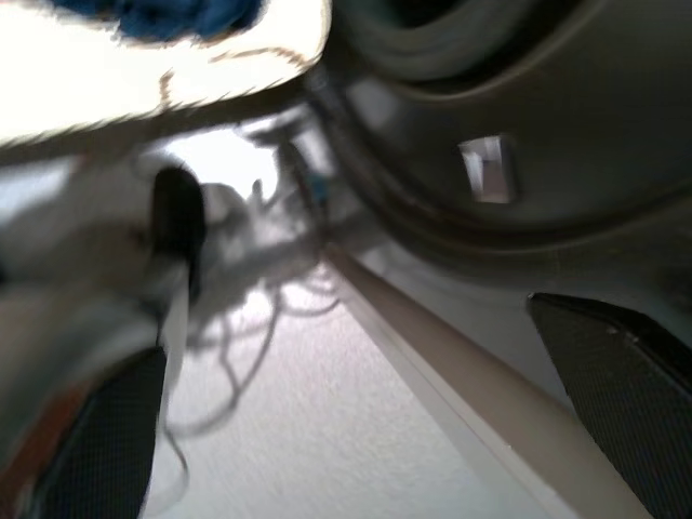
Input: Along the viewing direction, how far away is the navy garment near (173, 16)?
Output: 25.3 centimeters
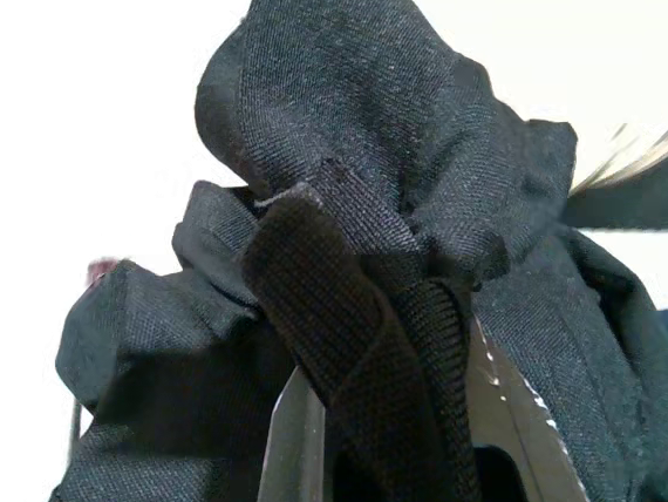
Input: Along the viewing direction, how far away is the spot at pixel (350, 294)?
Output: 8.2 centimeters
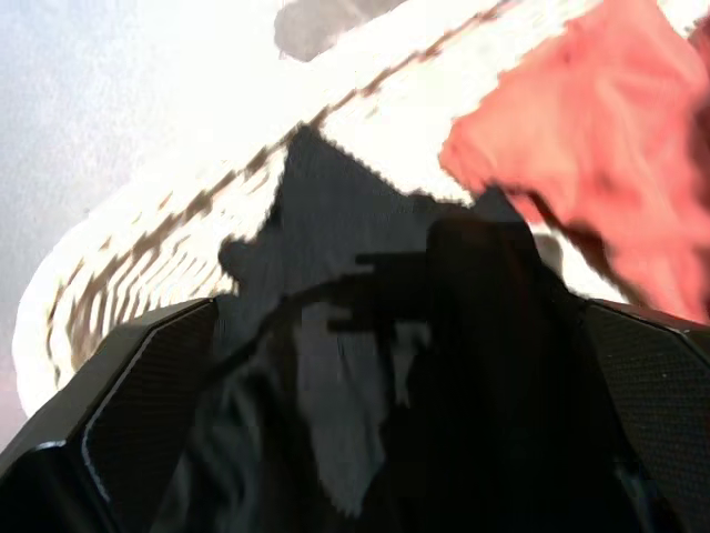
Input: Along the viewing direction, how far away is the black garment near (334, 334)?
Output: 16.5 centimeters
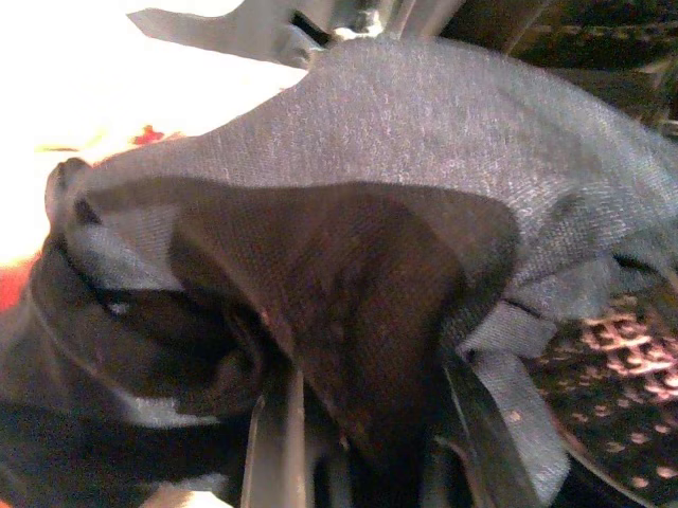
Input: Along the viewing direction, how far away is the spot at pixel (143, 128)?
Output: 33.5 centimeters
